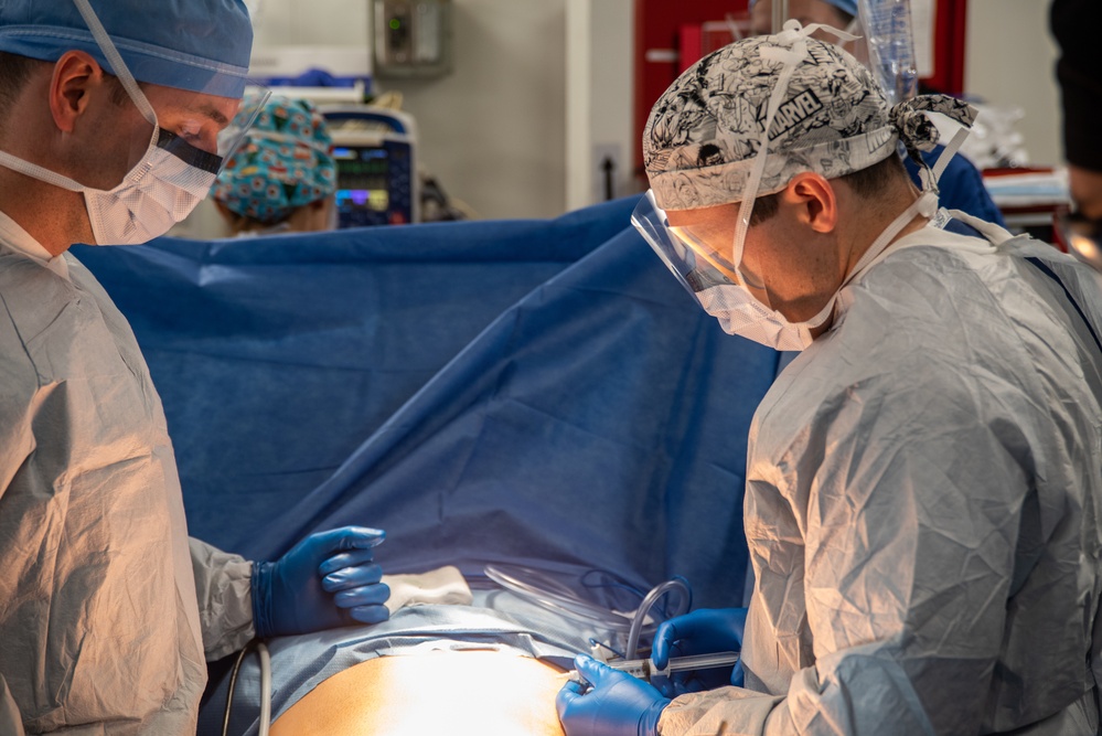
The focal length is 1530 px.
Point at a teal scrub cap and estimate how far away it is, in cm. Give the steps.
Location: (278, 161)
Opposite edges: (244, 215), (313, 106)
Apparent span = √((313 - 244)² + (215 - 106)²) = 129 px
Physical span ≈ 23.0 cm
Distance from the camera = focal length × physical span / apparent span = 1530 × 23.0 / 129 = 272.8 cm
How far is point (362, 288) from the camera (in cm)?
220.1
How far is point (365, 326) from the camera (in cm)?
218.9
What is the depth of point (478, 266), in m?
2.208
